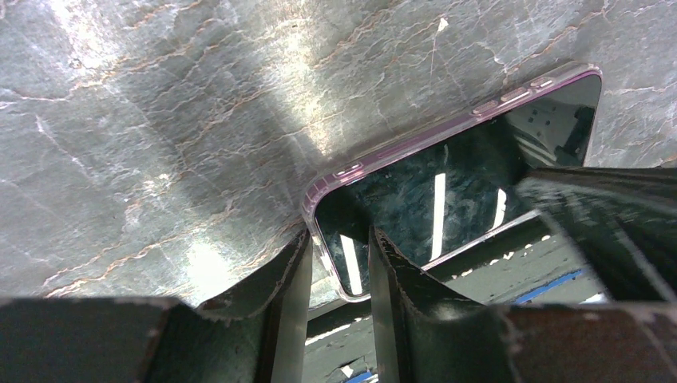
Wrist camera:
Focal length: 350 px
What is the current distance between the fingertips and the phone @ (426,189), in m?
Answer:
0.043
